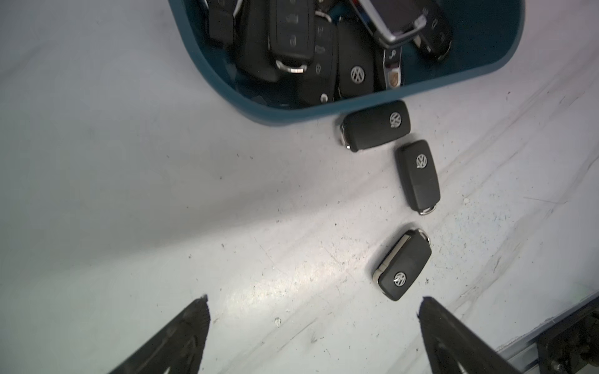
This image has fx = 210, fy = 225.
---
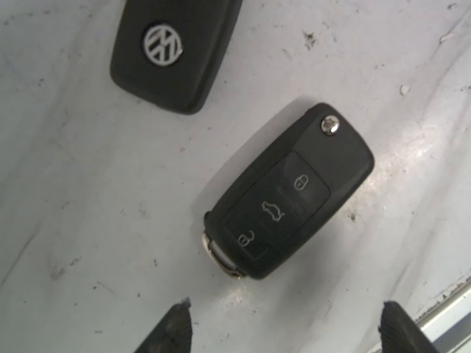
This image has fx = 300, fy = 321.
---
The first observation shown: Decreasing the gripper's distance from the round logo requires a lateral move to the right.
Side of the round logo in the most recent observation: left.
